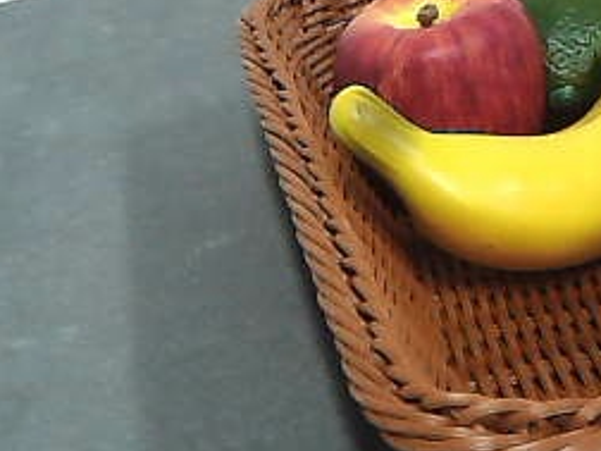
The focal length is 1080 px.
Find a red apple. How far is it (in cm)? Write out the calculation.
Position in the image: (444, 46)
Edges: (337, 52), (542, 52)
Apparent span = 542 - 337 = 205 px
Physical span: about 6.5 cm
Distance from the camera = focal length * physical span / apparent span = 1080 * 6.5 / 205 = 34.2 cm
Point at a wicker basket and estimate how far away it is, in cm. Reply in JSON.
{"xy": [523, 404], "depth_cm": 21.2}
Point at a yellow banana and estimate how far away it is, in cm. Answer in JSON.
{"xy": [554, 201], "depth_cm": 30.6}
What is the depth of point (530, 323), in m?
0.317
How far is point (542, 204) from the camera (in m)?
0.305
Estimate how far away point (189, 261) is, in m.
0.400
